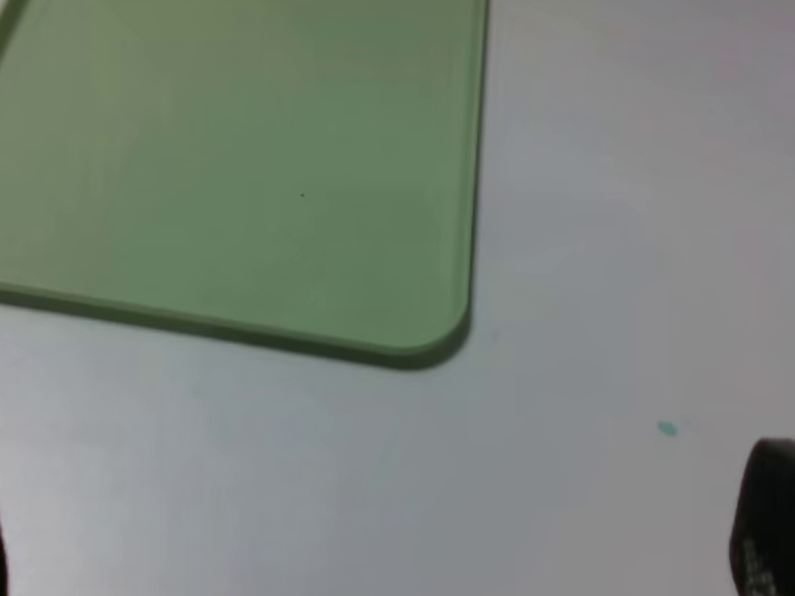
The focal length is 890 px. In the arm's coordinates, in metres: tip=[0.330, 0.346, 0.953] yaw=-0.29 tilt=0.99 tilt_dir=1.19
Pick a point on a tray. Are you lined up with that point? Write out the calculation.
Tray: pixel (224, 164)
Where the gripper would land, going straight down: below the image
Offset right in the image ≈ -0.028 m
Offset up in the image ≈ 0.266 m
Image right, in the arm's axes = (cos(yaw), sin(yaw)) = (cos(-0.29), sin(-0.29)) = (0.958, -0.286)
Image up, in the arm's axes = (-sin(yaw), cos(yaw)) = (0.286, 0.958)
Move = offset right * image right + offset up * image up = -0.028 * (0.958, -0.286) + 0.266 * (0.286, 0.958) = (0.049, 0.263) m
New position = tip + move = (0.330, 0.346) + (0.049, 0.263) = (0.379, 0.609) m
Length of the move = sqrt(0.049^2 + 0.263^2) = 0.268 m
Lined up (within 0.02 m)? 0.268 >= 0.02, so no
